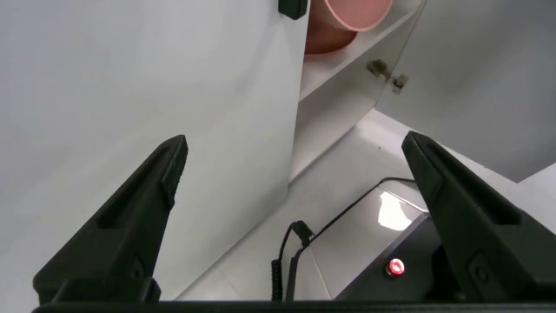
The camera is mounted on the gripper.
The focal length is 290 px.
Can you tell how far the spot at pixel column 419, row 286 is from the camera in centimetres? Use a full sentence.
Seen from the camera, the spot at pixel column 419, row 286 lies at a depth of 46.3 centimetres.
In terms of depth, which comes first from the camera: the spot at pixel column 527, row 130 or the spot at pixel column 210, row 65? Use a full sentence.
From the camera's viewpoint, the closer of the spot at pixel column 527, row 130 and the spot at pixel column 210, row 65 is the spot at pixel column 210, row 65.
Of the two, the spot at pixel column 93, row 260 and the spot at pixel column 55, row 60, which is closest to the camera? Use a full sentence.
The spot at pixel column 93, row 260 and the spot at pixel column 55, row 60 differ in depth, and the closer of them is the spot at pixel column 93, row 260.
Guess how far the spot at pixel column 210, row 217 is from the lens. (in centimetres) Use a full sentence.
The estimated depth of the spot at pixel column 210, row 217 from the camera is 38.7 centimetres.
